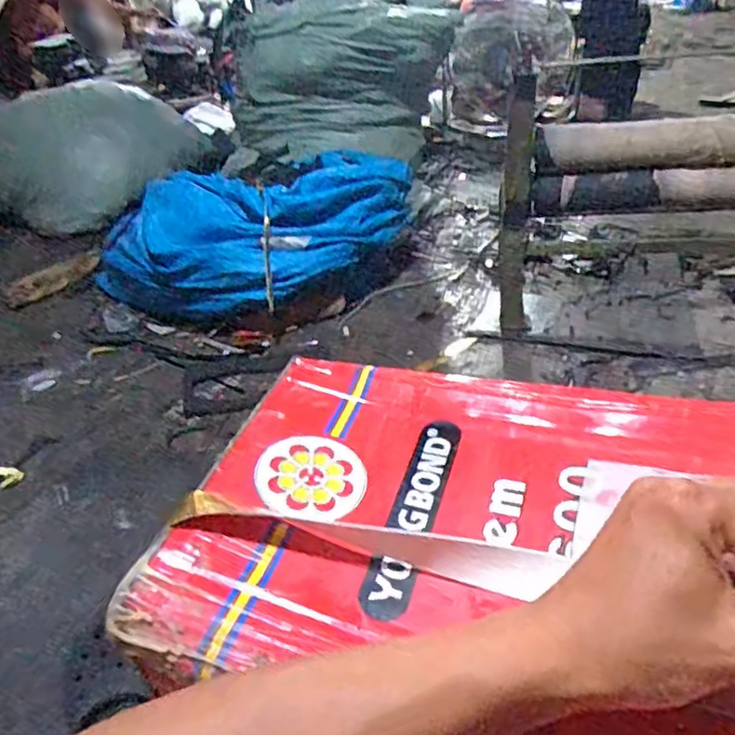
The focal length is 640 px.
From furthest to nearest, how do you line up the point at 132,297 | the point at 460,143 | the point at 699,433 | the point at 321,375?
the point at 460,143 → the point at 132,297 → the point at 321,375 → the point at 699,433

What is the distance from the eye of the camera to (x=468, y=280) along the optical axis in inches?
57.37

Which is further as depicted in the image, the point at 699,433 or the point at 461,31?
the point at 461,31

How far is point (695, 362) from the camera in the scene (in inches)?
45.49

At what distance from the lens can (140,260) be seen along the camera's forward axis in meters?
1.304

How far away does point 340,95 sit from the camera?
5.186ft

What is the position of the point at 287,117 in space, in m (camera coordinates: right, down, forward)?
(-0.204, -0.633, 1.625)

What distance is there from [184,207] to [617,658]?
1.209 m

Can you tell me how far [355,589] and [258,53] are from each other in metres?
1.528

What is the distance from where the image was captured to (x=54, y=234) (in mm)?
1810

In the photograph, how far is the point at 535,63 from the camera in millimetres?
2221

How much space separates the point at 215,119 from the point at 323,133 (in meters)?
1.144

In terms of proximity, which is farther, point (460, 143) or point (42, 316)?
point (460, 143)

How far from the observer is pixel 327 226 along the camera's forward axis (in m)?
1.244

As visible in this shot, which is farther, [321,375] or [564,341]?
[564,341]

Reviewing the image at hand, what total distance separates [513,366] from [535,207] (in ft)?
1.900

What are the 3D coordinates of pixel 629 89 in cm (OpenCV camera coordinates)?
(88.8, -94.2, 217.5)

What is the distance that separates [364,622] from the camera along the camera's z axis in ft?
1.053

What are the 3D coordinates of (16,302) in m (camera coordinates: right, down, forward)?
(-0.774, -0.143, 1.414)

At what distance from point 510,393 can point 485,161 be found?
1.863m

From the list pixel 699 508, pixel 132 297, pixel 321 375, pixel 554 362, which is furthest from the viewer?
pixel 132 297

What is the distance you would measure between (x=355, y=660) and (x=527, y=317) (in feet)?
3.668

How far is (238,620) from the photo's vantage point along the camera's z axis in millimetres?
313
